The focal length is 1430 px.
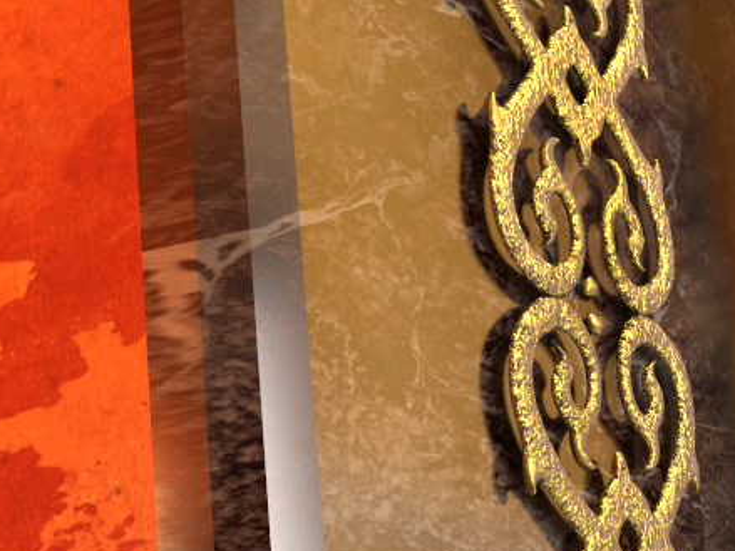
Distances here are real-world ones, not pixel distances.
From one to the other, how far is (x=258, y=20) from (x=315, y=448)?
0.24 metres

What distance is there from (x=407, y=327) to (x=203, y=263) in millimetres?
137

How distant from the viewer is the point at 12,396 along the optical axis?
2.84 ft

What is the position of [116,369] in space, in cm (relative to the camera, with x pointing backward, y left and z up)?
(-82, 12, -5)

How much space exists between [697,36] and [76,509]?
29.0 inches

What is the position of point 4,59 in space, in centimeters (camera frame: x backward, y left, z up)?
(-91, 20, 12)

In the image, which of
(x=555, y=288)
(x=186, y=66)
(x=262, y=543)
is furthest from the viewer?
(x=555, y=288)

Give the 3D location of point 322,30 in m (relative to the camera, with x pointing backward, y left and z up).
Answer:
(-0.88, 0.03, 0.14)

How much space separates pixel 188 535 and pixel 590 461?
309mm

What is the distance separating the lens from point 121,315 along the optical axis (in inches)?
32.4

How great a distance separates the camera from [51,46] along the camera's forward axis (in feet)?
2.92

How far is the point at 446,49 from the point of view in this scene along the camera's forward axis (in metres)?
0.98

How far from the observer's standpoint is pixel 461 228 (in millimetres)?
946

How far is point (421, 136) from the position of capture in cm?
93

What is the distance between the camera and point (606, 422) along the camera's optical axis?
3.39 ft

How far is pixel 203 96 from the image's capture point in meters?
0.83

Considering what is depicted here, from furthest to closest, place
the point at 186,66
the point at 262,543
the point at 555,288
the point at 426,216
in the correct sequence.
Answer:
the point at 555,288 → the point at 426,216 → the point at 186,66 → the point at 262,543

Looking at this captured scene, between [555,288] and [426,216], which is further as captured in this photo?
[555,288]

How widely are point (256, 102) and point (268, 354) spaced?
140mm

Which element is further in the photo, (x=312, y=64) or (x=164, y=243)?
(x=312, y=64)

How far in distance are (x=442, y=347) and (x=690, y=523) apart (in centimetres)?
32

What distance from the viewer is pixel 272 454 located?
782mm

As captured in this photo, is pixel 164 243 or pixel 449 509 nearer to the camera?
pixel 164 243
